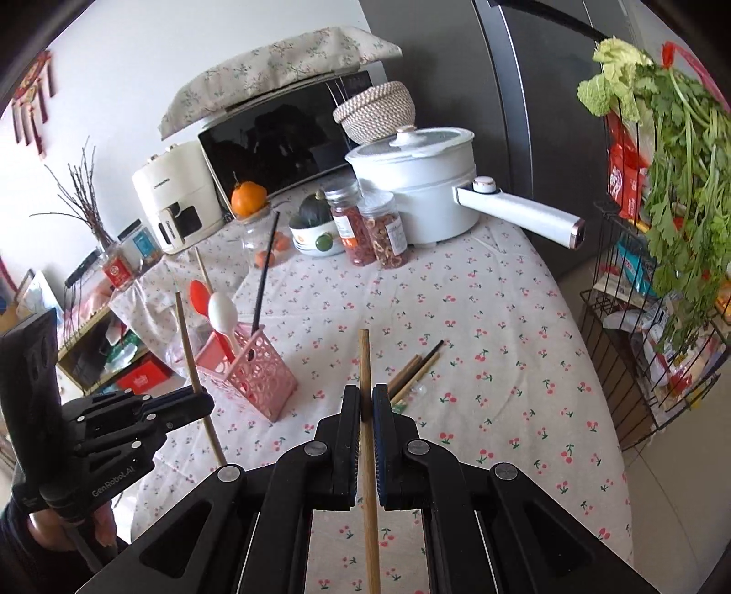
The distance from the camera to the spot at x=338, y=405 exceeds that to the spot at x=473, y=435 by 71mm.
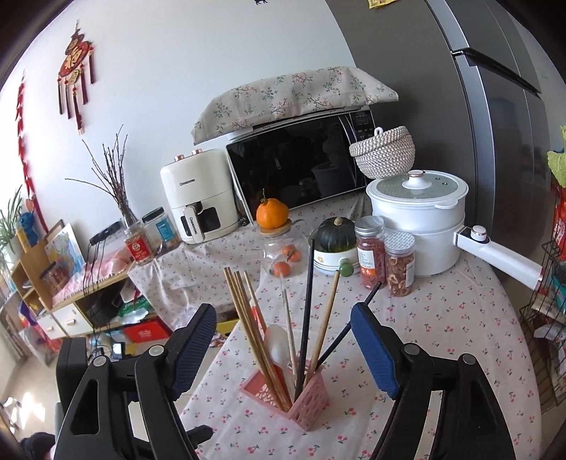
The distance from the camera to the spot at x=190, y=265 exceeds that to the spot at x=390, y=238 by 332mm.
